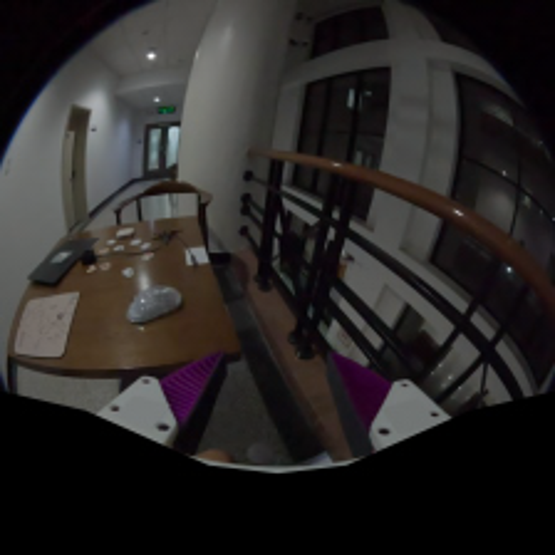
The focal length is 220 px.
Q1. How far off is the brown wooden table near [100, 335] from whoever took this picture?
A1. 1.0ft

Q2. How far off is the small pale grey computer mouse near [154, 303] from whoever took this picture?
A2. 1.2ft

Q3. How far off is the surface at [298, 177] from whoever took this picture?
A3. 18.6ft

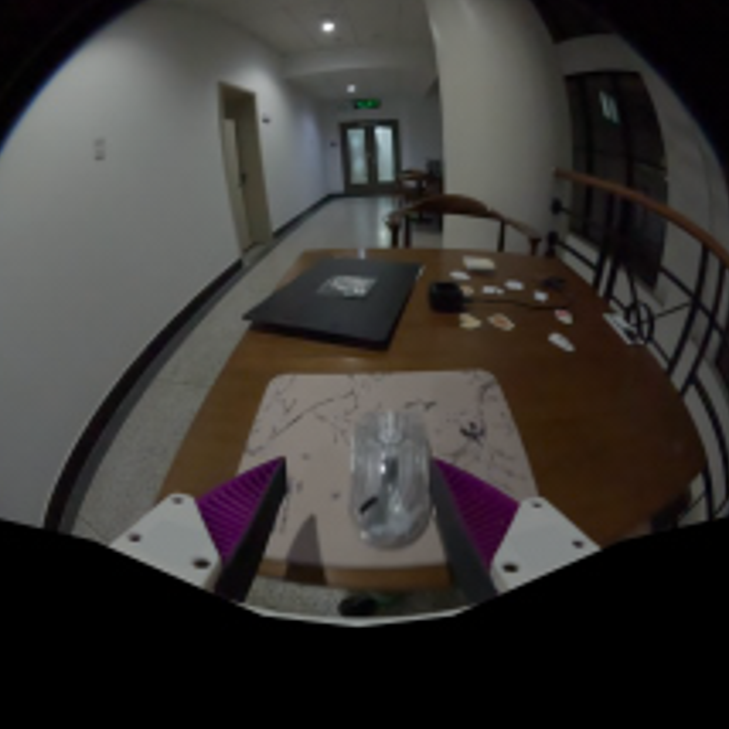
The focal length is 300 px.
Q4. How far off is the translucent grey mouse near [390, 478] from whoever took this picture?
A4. 0.7ft

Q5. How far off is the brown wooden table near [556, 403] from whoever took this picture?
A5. 0.9ft

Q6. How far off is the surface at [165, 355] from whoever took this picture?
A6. 5.7ft

